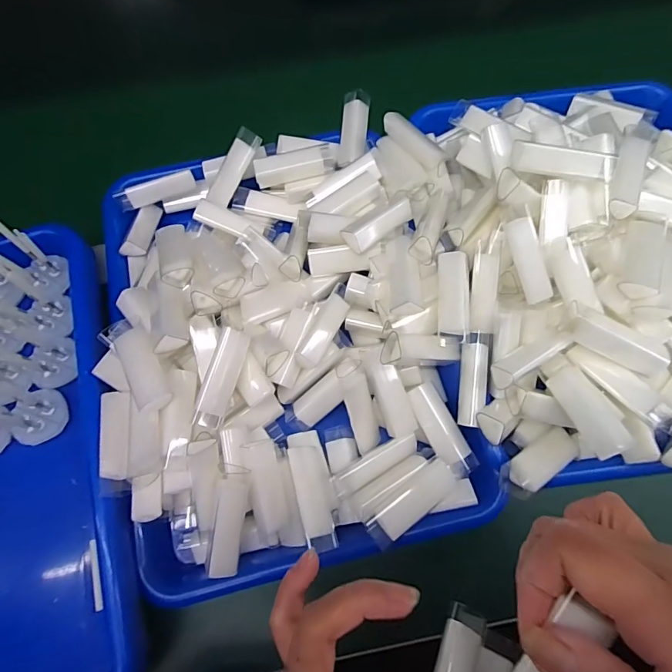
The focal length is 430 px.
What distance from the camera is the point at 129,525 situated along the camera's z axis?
0.266 metres

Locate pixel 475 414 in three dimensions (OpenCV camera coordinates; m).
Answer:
(0.089, 0.050, 0.278)

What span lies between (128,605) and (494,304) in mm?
295

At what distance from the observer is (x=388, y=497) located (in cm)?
27.4

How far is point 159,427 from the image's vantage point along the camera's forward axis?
0.881ft

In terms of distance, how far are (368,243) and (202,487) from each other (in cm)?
19.6

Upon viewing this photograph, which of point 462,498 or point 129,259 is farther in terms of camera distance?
point 129,259

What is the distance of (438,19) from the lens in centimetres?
64.9

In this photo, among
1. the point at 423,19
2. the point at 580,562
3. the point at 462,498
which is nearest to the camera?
the point at 580,562

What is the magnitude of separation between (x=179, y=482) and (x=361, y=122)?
0.318 m

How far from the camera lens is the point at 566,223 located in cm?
29.1

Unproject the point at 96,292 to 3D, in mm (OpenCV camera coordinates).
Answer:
(-183, -33, 329)

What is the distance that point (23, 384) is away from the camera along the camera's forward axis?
12.05 inches

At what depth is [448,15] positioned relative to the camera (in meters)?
0.640

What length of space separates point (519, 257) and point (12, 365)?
35.2 centimetres

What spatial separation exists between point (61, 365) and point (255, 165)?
0.211 m

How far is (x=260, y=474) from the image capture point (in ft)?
0.886

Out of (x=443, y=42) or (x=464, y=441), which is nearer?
(x=464, y=441)

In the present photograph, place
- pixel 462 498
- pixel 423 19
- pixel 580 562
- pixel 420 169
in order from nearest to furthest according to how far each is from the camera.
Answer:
pixel 580 562 < pixel 462 498 < pixel 420 169 < pixel 423 19

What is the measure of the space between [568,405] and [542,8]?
2.020ft

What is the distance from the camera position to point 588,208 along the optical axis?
30.0 cm

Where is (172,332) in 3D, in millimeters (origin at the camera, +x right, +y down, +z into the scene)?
(-105, -2, 275)

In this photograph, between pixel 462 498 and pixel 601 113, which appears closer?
pixel 462 498
